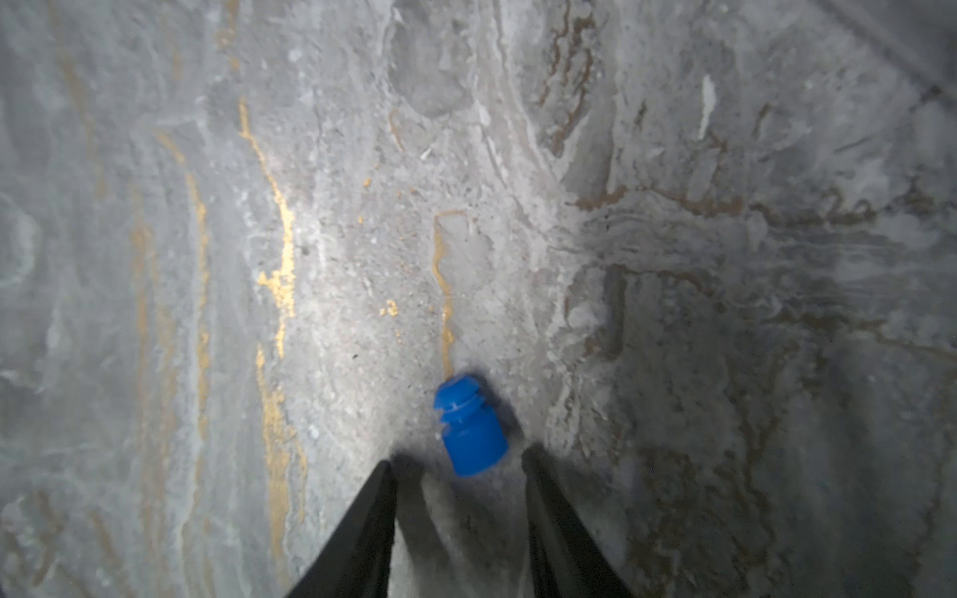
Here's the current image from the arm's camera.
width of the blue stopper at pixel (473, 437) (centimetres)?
1.5 cm

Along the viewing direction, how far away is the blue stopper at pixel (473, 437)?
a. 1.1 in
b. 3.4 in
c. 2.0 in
b.

